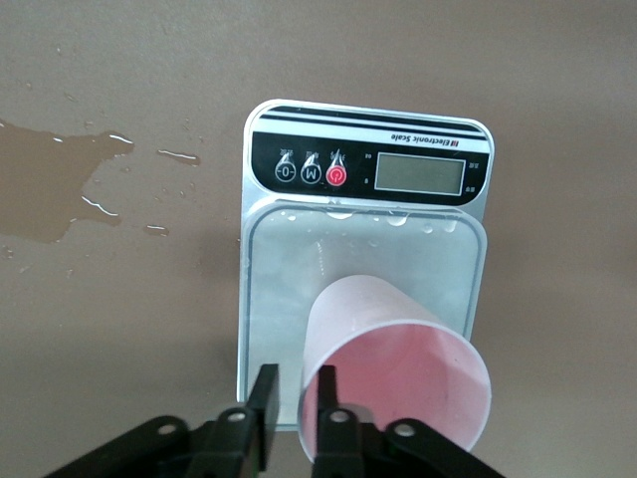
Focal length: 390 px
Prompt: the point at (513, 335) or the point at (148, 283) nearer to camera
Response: The point at (148, 283).

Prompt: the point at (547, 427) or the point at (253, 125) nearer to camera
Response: The point at (253, 125).

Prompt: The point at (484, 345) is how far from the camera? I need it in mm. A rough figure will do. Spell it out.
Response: Two hundred eighty-nine millimetres.

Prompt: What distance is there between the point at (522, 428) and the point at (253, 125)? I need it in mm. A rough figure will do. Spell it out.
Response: Three hundred fourteen millimetres.

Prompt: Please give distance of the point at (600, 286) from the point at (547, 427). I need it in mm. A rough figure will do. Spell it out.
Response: One hundred twenty-six millimetres.

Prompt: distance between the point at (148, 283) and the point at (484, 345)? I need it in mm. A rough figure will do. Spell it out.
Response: Two hundred forty-three millimetres.

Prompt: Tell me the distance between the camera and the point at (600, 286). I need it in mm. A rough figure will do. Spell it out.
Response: Two hundred eighty-seven millimetres.

